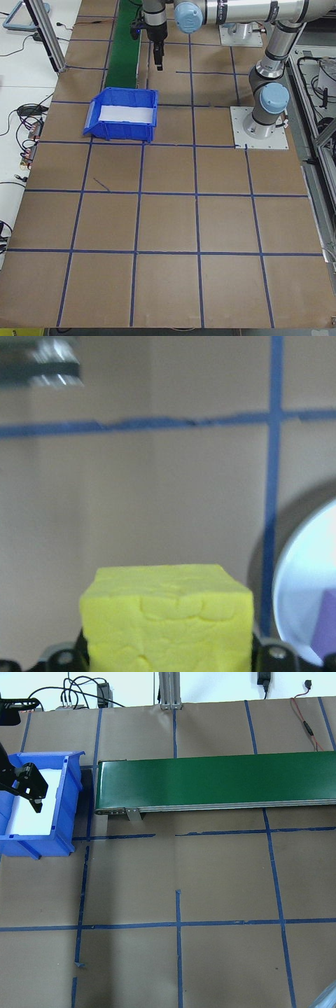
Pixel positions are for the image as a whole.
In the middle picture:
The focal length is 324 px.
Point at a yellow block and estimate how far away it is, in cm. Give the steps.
Position in the image: (168, 618)
Edge pixels: (81, 618), (252, 618)
Size in the image = 252 - 81 = 171 px
Physical size ~ 6.0 cm
Depth = focal length * physical size / size in the image = 324 * 6.0 / 171 = 11.4 cm
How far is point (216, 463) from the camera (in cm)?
27.7
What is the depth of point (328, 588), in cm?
31.1
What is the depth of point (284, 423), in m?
0.274
